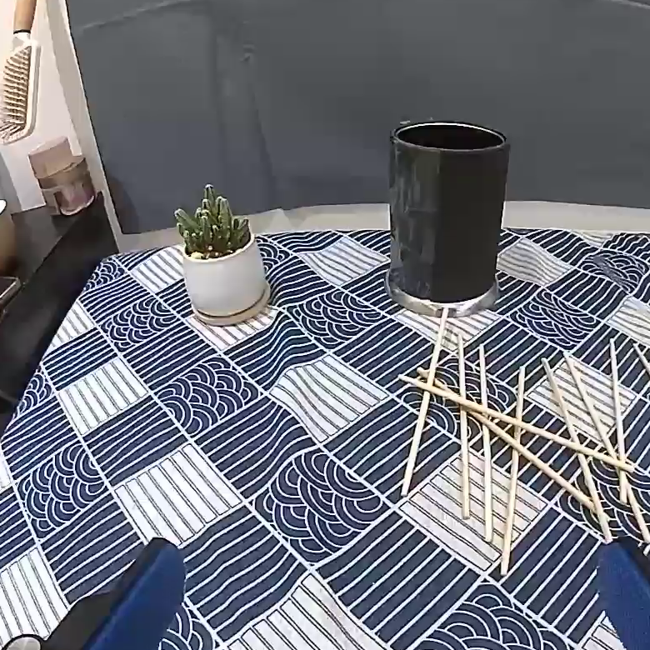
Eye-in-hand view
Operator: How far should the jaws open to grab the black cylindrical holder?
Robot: 3.9 inches
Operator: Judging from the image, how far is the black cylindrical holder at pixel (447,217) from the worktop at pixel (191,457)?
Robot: 11.2 inches
